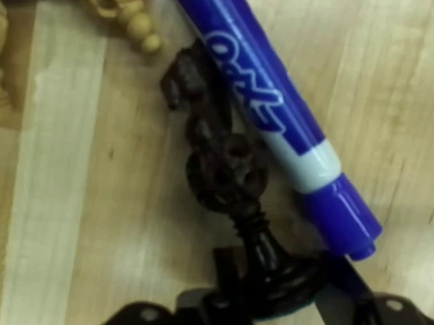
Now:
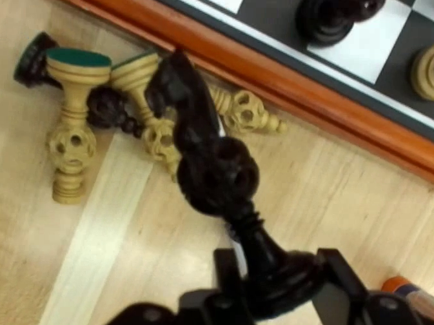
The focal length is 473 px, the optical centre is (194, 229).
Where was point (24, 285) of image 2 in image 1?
out of view
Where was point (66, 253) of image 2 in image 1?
[11, 209]
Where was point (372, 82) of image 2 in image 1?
out of view
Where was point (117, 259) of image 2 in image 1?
[86, 205]
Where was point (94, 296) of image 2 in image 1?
[66, 270]
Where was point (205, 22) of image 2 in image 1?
out of view
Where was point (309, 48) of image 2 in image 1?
out of view
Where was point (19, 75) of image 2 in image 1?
out of view
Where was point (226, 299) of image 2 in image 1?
on the gripper
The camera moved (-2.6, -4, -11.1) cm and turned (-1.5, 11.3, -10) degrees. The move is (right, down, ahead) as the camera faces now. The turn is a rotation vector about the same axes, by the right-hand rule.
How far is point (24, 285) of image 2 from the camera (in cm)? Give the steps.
In image 1: out of view, so can't triangulate
Depth ≈ 27.3 cm
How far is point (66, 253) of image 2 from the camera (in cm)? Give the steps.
In image 1: (11, 209)
Lens distortion: small
Without the rotation = (11, 209) rotated by (1.5, -11.3, 10) degrees = (-98, 150)
Parallax in x = -98 - 66 = -164 px
Pixels from centre = -98 - 194 = -292 px
Depth = (focal length * move right - pixels from centre * move ahead) / parallax = (473 * (-2.6) - (-292) * (-11.1)) / (-164) = (-1229.8 - 3241.2) / (-164) = -4471 / (-164) = 27.3 cm
